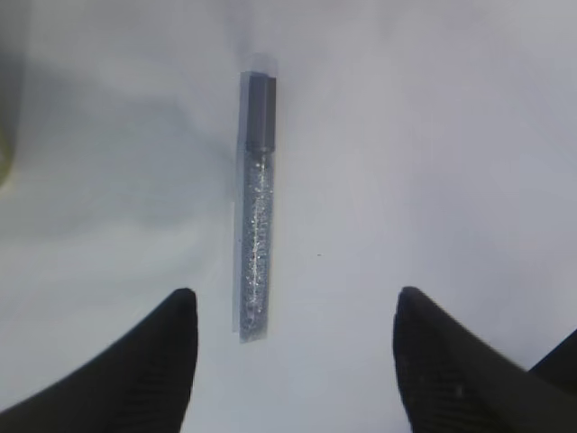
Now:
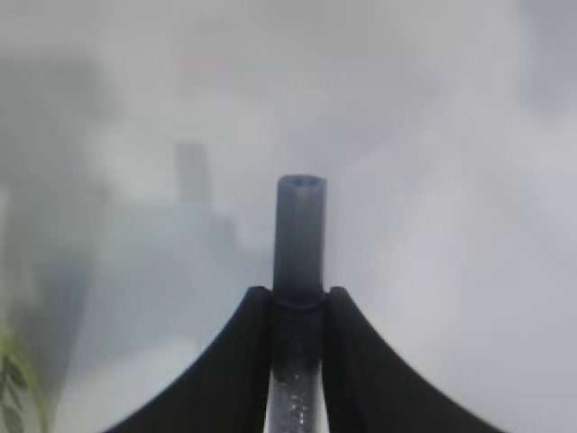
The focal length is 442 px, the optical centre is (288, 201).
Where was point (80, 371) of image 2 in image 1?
[34, 102]
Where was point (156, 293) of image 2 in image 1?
[103, 17]
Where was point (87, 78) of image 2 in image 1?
out of view
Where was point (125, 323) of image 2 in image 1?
[74, 51]
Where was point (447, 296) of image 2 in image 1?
[413, 25]
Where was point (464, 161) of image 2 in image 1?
out of view
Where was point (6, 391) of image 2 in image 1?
out of view
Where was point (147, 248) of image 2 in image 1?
out of view
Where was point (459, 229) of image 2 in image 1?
out of view
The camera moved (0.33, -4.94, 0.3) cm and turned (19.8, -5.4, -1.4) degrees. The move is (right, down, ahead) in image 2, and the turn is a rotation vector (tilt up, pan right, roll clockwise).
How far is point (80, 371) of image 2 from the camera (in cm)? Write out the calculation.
Match in image 1: (34, 102)
Lens distortion: small
Corrected for the turn = (34, 102) rotated by (-19.8, 5.4, 1.4) degrees = (91, 252)
Disparity in y = 252 − 371 = -119 px
Pixels from centre = 252 − 201 = 51 px
Depth = (focal length × move down − pixels from centre × move ahead) / disparity = (442 × (-4.94) − 51 × 0.3) / (-119) = (-2183.48 − 15.3) / (-119) = -2198.78 / (-119) = 18.5 cm
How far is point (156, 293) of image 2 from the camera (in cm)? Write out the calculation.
Match in image 1: (103, 17)
Lens distortion: small
Corrected for the turn = (103, 17) rotated by (-19.8, 5.4, 1.4) degrees = (165, 179)
Disparity in y = 179 − 293 = -114 px
Pixels from centre = 179 − 201 = -22 px
Depth = (focal length × move down − pixels from centre × move ahead) / disparity = (442 × (-4.94) − (-22) × 0.3) / (-114) = (-2183.48 − (-6.6)) / (-114) = -2176.88 / (-114) = 19.1 cm
